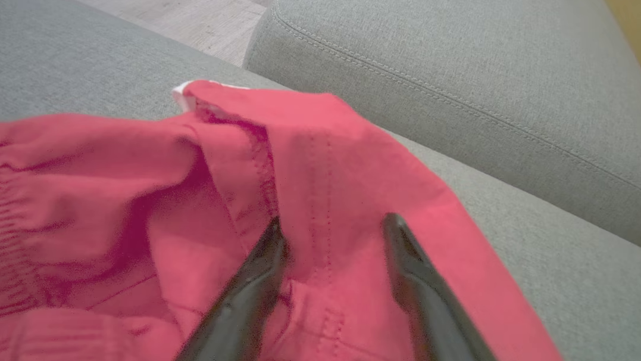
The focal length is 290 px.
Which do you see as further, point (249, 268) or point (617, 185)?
point (617, 185)

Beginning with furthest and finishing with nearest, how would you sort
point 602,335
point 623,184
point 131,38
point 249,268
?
point 623,184
point 131,38
point 602,335
point 249,268

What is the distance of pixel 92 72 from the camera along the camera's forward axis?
0.175 metres

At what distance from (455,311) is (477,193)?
0.136 meters

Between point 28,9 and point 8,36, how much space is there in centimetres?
4.0

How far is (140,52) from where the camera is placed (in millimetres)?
200

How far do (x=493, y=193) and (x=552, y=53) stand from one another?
275 mm

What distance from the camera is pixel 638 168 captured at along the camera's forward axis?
29.0 centimetres

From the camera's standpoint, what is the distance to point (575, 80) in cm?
32.2

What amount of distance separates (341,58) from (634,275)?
30.1 cm

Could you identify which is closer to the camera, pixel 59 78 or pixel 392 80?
pixel 59 78

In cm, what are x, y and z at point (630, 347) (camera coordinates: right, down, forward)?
(15.7, 8.4, 12.9)

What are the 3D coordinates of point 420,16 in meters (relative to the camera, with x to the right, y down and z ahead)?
(0.113, -0.184, 0.336)

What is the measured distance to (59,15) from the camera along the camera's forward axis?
0.210 m

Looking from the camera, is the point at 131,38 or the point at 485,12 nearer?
the point at 131,38

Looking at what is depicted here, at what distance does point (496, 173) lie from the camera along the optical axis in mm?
316

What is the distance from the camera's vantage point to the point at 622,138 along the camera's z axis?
296mm

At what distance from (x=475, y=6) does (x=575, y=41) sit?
0.483 feet

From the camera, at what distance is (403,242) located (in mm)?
88

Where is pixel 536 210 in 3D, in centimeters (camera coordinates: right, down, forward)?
(14.2, 2.0, 18.5)

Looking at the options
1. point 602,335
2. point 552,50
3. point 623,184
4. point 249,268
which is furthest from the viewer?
point 552,50

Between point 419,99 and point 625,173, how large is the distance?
23.2cm

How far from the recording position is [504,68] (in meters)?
0.313
